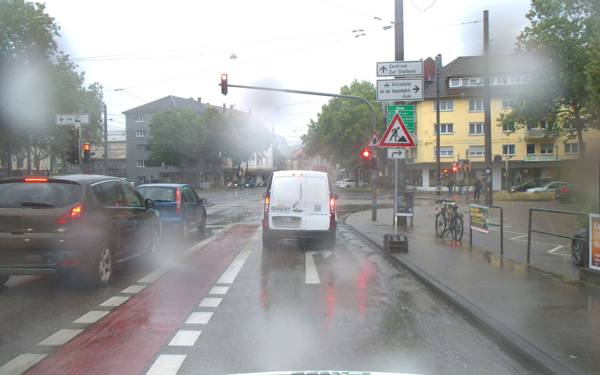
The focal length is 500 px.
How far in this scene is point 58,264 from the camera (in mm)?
6688

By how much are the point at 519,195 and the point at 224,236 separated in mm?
34130

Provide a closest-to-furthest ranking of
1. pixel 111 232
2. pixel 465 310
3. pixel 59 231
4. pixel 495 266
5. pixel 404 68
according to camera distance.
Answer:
1. pixel 465 310
2. pixel 59 231
3. pixel 111 232
4. pixel 495 266
5. pixel 404 68

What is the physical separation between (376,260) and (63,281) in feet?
21.1

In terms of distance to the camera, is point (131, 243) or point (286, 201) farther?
point (286, 201)

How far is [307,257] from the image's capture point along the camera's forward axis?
36.7 feet

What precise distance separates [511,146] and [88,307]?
205 feet

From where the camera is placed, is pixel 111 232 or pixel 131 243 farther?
pixel 131 243

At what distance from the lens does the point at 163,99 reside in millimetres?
22900

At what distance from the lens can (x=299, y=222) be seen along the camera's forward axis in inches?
446

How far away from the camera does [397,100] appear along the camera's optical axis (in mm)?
19014

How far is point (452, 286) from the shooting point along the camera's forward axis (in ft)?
23.7

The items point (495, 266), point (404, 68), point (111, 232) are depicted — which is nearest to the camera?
point (111, 232)

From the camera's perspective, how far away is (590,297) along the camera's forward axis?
21.7ft

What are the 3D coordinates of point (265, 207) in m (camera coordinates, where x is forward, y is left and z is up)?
(11.35, 0.88, -0.50)

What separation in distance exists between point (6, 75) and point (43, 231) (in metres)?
58.3

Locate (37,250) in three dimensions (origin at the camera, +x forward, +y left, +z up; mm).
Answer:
(6619, 3513, -830)

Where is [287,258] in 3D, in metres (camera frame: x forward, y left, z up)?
(11.21, 0.39, -1.57)

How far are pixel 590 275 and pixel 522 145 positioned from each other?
193 feet

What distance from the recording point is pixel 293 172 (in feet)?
37.9

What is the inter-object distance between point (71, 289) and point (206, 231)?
6.35 m

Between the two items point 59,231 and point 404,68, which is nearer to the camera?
point 59,231

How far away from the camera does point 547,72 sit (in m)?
39.0
